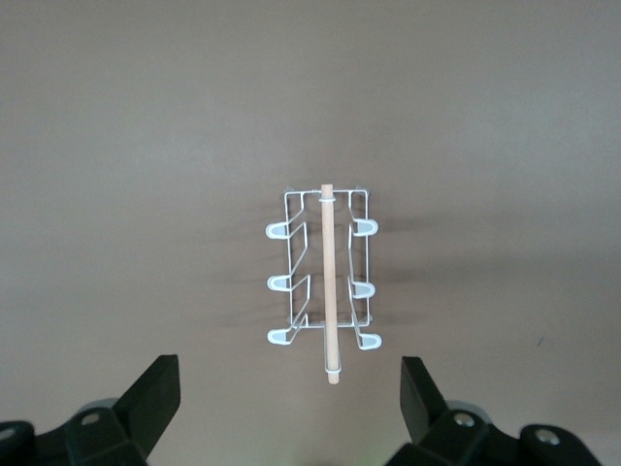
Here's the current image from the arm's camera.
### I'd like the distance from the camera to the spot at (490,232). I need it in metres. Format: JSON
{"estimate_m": 0.613}

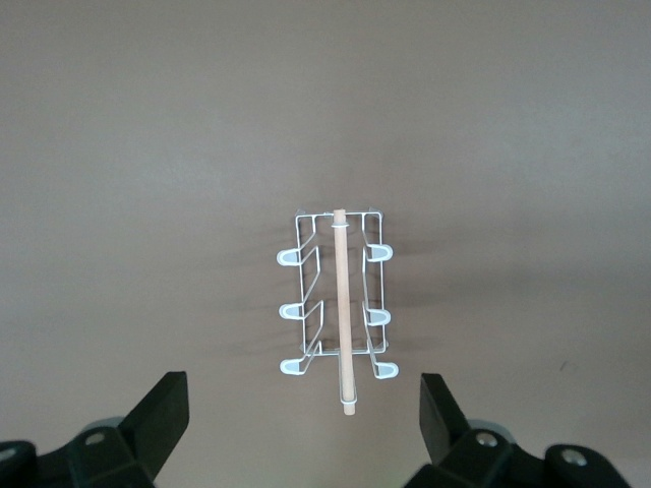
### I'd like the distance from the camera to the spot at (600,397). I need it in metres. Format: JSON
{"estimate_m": 0.651}

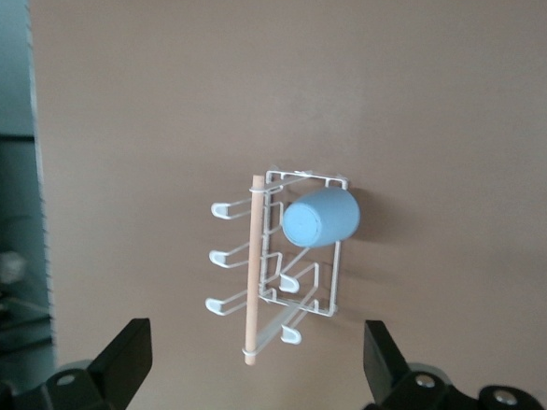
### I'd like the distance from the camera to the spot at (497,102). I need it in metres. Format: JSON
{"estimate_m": 0.457}

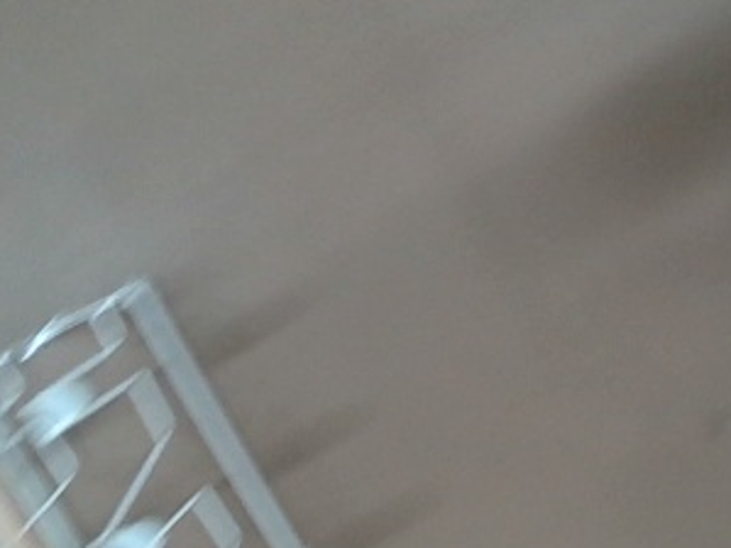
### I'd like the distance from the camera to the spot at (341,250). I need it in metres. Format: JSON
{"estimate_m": 0.631}

